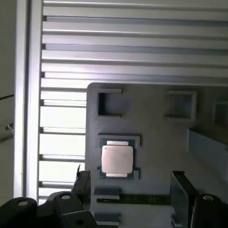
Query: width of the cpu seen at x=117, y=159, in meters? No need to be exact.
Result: Approximately 0.04 m
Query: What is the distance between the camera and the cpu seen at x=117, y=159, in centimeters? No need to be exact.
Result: Approximately 32 cm
